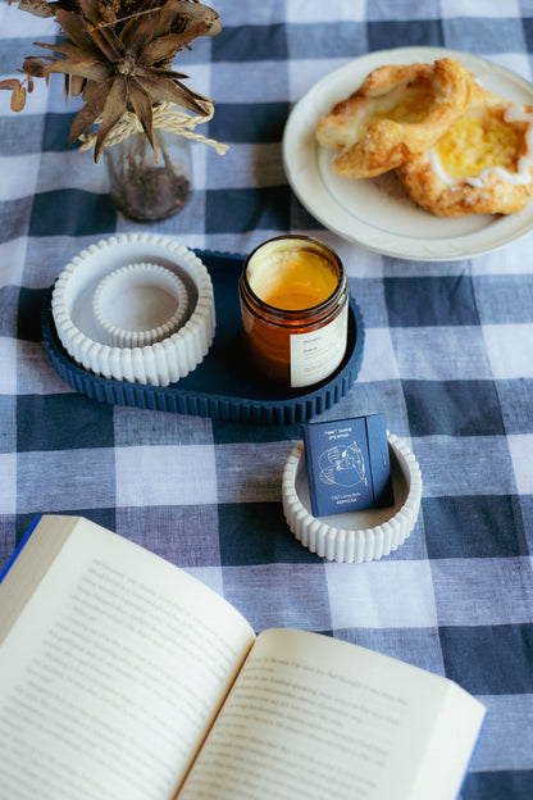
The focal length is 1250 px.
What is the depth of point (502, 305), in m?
0.892
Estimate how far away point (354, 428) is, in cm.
77.5
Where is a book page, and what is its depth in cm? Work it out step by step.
Pixel: (323, 727)
Endpoints: (205, 742), (479, 704)
Size in the image = √((479 − 205)² + (742 − 704)²) = 277 px
Physical size ≈ 14.9 cm
Distance = focal length × physical size ÷ size in the image = 1250 × 14.9 ÷ 277 = 67.2 cm
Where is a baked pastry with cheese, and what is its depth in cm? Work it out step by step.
Pixel: (395, 116)
Endpoints: (333, 162), (468, 72)
Size in the image = √((468 − 333)² + (162 − 72)²) = 162 px
Physical size ≈ 11.6 cm
Distance = focal length × physical size ÷ size in the image = 1250 × 11.6 ÷ 162 = 89.5 cm
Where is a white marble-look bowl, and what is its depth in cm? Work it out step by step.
Pixel: (92, 331)
Endpoints: (54, 289), (213, 333)
Size in the image = √((213 − 54)² + (333 − 289)²) = 165 px
Physical size ≈ 11.0 cm
Distance = focal length × physical size ÷ size in the image = 1250 × 11.0 ÷ 165 = 83.3 cm
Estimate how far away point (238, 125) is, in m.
0.993
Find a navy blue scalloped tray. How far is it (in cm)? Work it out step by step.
Pixel: (218, 368)
Endpoints: (51, 360), (359, 368)
Size in the image = √((359 − 51)² + (368 − 360)²) = 308 px
Physical size ≈ 20.5 cm
Distance = focal length × physical size ÷ size in the image = 1250 × 20.5 ÷ 308 = 83.2 cm
